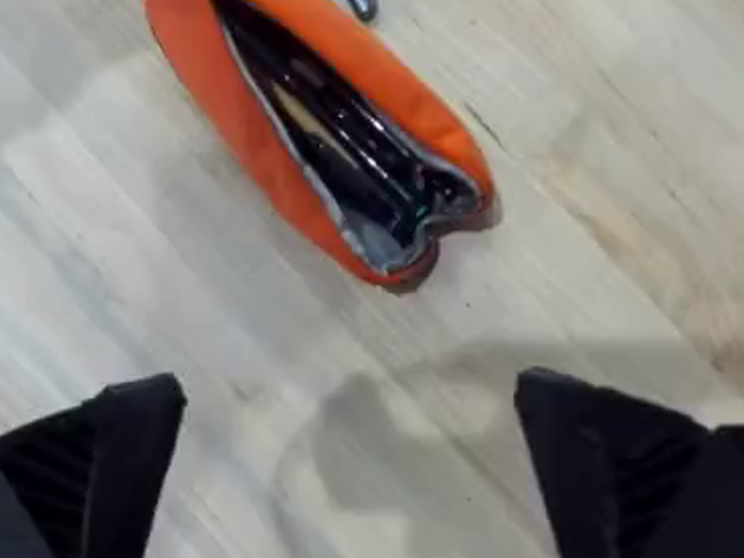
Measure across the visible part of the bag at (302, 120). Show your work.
True size ≈ 9.4 cm
Opposite edges: (249, 174), (380, 42)
Size in the image = √((380 - 249)² + (174 - 42)²) = 186 px
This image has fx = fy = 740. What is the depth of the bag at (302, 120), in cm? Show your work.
Distance from the camera = focal length × true size / size in the image = 740 × 9.4 / 186 = 37.4 cm
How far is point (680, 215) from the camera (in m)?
0.41
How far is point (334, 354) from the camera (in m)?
0.43
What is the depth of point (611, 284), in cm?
41.1
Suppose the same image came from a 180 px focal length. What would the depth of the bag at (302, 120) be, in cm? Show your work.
Distance from the camera = focal length × true size / size in the image = 180 × 9.4 / 186 = 9.1 cm
